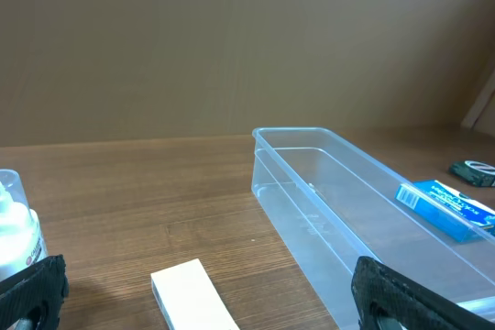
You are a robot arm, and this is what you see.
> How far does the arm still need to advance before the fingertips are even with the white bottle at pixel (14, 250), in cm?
approx. 8.9 cm
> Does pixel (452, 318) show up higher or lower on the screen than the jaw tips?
lower
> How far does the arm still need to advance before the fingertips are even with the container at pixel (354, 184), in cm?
approx. 29.0 cm
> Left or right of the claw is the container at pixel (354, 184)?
right
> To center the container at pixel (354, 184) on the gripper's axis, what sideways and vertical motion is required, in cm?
19.9 cm to the right / 13.4 cm down
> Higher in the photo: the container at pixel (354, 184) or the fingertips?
the container at pixel (354, 184)
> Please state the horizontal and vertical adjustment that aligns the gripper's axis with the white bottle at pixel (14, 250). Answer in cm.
13.8 cm to the left / 7.3 cm down
